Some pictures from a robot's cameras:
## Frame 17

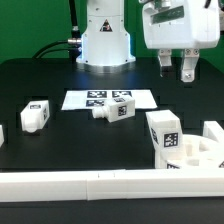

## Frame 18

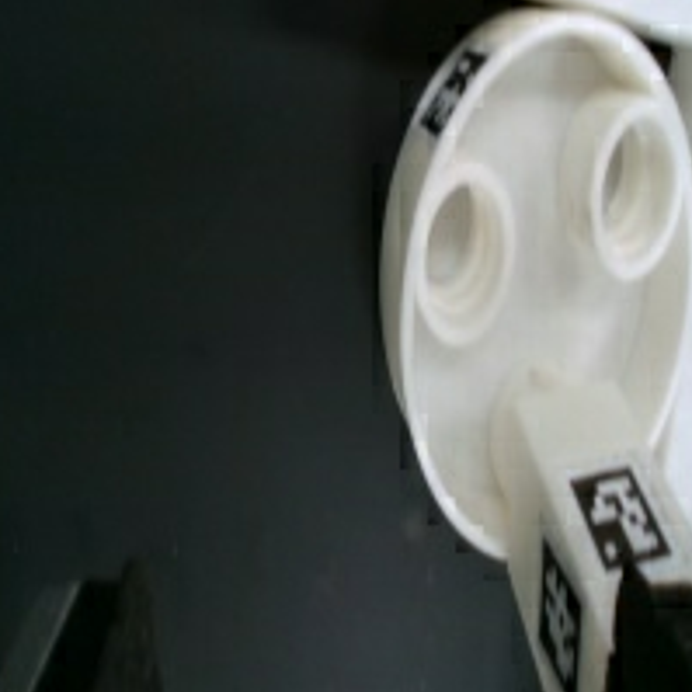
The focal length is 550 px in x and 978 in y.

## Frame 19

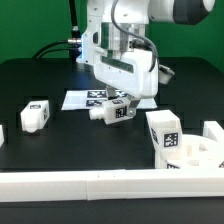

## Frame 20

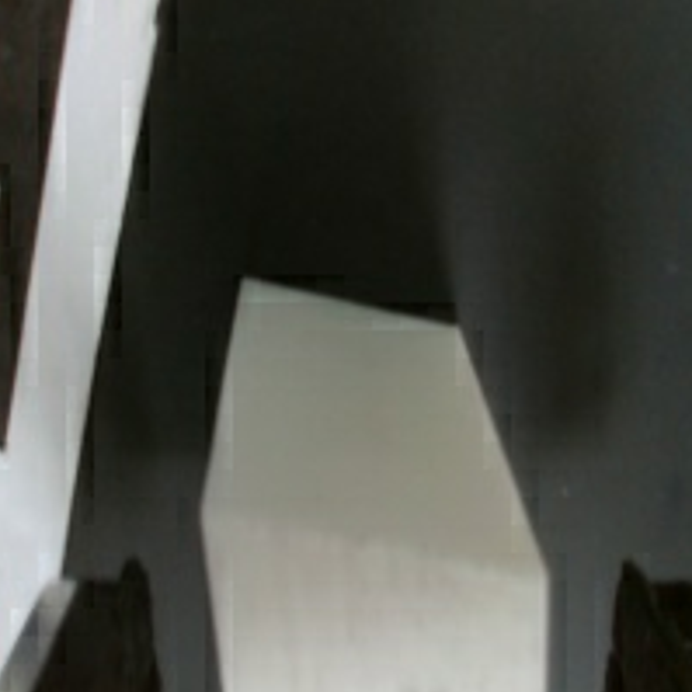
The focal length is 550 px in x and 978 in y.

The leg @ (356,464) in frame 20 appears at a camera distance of 6.2 cm.
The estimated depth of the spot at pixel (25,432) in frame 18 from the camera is 18.3 cm.
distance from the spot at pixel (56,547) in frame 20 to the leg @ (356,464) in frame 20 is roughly 6.4 cm
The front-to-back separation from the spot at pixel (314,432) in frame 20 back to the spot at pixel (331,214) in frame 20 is 2.1 cm.
